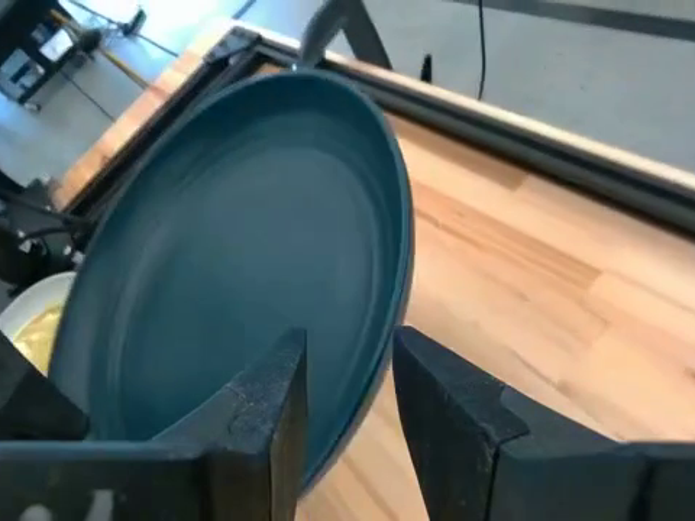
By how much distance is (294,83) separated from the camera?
205 mm

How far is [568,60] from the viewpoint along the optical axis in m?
1.465

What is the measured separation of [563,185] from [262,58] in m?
0.371

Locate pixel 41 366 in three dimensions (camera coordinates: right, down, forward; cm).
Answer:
(-28.7, 10.0, 41.3)

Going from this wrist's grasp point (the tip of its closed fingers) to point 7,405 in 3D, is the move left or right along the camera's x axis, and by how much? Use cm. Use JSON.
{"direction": "left", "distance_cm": 14.3}

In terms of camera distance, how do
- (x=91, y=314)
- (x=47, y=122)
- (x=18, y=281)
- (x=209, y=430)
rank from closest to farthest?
(x=209, y=430), (x=91, y=314), (x=18, y=281), (x=47, y=122)

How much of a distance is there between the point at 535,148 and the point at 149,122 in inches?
17.48

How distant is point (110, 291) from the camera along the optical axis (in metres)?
0.243

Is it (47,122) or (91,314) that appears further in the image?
(47,122)

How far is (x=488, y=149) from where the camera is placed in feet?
1.173

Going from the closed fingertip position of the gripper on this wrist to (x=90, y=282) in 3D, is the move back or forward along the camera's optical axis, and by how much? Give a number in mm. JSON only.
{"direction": "forward", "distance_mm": 134}

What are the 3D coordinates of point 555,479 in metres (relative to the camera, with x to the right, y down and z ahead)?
(0.021, 0.023, 0.050)

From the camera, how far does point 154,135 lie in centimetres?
53.9

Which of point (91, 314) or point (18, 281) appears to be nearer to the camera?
point (91, 314)

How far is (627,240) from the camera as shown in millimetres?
287

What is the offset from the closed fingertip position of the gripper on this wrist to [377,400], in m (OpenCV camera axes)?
(0.016, 0.069, 0.188)

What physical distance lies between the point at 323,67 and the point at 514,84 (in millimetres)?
1225

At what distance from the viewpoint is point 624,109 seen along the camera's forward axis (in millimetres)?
1309

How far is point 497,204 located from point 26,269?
1.582 ft

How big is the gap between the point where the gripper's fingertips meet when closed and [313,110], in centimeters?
12.6

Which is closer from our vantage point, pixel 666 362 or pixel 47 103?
pixel 666 362

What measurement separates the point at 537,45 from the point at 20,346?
1639 mm

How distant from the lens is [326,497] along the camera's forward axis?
0.918 ft

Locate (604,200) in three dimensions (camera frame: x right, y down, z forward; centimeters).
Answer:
(15.9, -3.7, 30.3)

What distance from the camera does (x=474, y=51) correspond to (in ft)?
5.387

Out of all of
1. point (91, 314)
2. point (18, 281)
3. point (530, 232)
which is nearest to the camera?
point (91, 314)

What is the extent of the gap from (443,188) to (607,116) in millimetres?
1197
